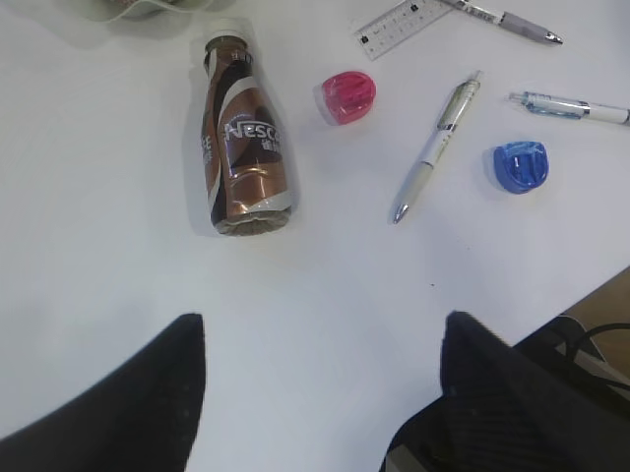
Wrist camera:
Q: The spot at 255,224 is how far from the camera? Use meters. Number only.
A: 0.354
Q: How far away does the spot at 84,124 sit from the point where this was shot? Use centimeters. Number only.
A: 39.4
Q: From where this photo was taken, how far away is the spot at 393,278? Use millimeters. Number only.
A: 375
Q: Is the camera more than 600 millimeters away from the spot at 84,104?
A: no
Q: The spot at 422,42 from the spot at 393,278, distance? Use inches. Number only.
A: 8.0
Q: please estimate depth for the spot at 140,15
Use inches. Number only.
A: 16.2
